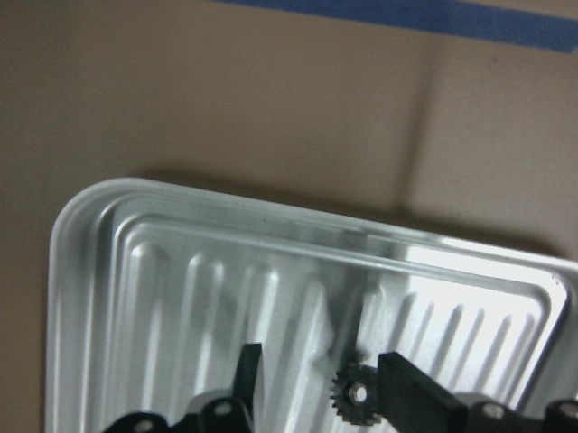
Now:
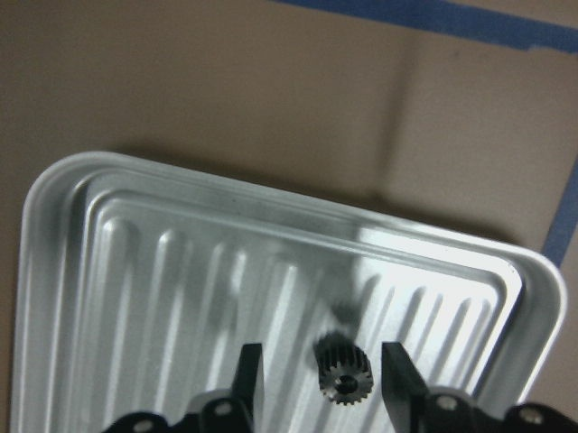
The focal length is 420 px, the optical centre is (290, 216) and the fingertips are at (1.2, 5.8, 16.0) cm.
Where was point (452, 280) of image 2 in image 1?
[494, 294]
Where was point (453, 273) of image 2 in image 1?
[495, 288]
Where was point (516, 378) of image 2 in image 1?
[562, 393]
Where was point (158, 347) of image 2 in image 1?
[190, 372]
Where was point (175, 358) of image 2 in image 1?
[208, 382]
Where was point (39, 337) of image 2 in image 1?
[70, 367]
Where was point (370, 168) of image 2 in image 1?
[398, 181]
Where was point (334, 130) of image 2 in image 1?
[359, 143]
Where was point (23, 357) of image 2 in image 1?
[55, 387]
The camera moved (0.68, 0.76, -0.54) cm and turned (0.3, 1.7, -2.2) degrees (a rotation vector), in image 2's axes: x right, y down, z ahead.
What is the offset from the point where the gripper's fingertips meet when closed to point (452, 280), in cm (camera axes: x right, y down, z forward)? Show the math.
In image 1: (494, 294)
Lens distortion: small
With the camera's turn undone = (494, 294) rotated by (-0.3, -1.7, 2.2) degrees = (476, 303)
Parallax in x = 476 - 452 = 24 px
Pixels from centre = 476 - 290 = 186 px
Depth = (focal length × move right - pixels from centre × move ahead) / parallax = (420 × 0.68 - 186 × (-0.54)) / 24 = (285.6 - (-100.44)) / 24 = 386.04 / 24 = 16.1 cm
Right of the camera = (x - centre x) × depth / focal length = (452 - 290) × 16.1 / 420 = 6.2 cm
Down from the camera = (y - centre y) × depth / focal length = (280 - 216) × 16.1 / 420 = 2.5 cm
From the fingertips = (right, down, depth) - fingertips = (6.2, 2.5, 16.1) - (1.2, 5.8, 16.0) = (5.0, -3.3, 0.1) cm
Would closing now pinch that exact spot? no
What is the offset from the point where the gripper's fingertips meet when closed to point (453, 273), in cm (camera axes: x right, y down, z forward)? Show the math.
In image 1: (495, 288)
Lens distortion: small
With the camera's turn undone = (495, 288) rotated by (-0.3, -1.7, 2.2) degrees = (477, 297)
Parallax in x = 477 - 453 = 24 px
Pixels from centre = 477 - 290 = 187 px
Depth = (focal length × move right - pixels from centre × move ahead) / parallax = (420 × 0.68 - 187 × (-0.54)) / 24 = (285.6 - (-100.98)) / 24 = 386.58 / 24 = 16.1 cm
Right of the camera = (x - centre x) × depth / focal length = (453 - 290) × 16.1 / 420 = 6.2 cm
Down from the camera = (y - centre y) × depth / focal length = (273 - 216) × 16.1 / 420 = 2.2 cm
From the fingertips = (right, down, depth) - fingertips = (6.2, 2.2, 16.1) - (1.2, 5.8, 16.0) = (5.0, -3.6, 0.1) cm
Would closing now pinch that exact spot? no
